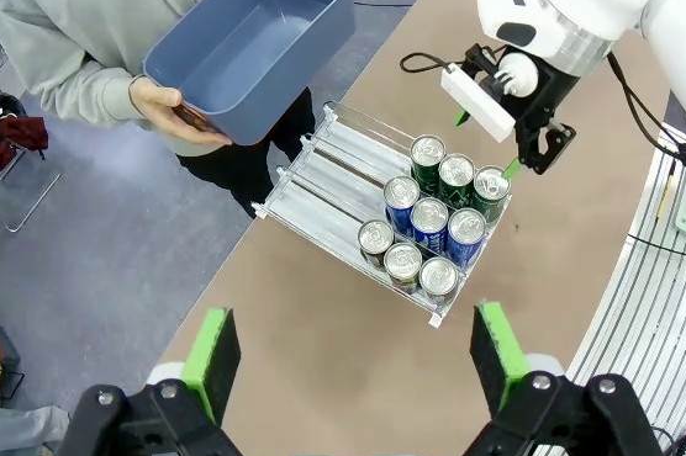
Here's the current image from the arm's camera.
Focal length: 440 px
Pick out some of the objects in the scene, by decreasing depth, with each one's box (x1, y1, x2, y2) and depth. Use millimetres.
- white metal rack: [255, 102, 455, 328]; 793 mm
- green soda can: [411, 136, 445, 197]; 632 mm
- blue soda can: [384, 176, 419, 238]; 614 mm
- silver soda can: [358, 219, 394, 269]; 613 mm
- green soda can: [438, 154, 475, 210]; 612 mm
- blue soda can: [411, 197, 448, 255]; 593 mm
- green soda can: [471, 166, 511, 224]; 592 mm
- silver soda can: [385, 243, 422, 293]; 590 mm
- blue soda can: [448, 208, 486, 269]; 577 mm
- silver soda can: [419, 258, 458, 304]; 572 mm

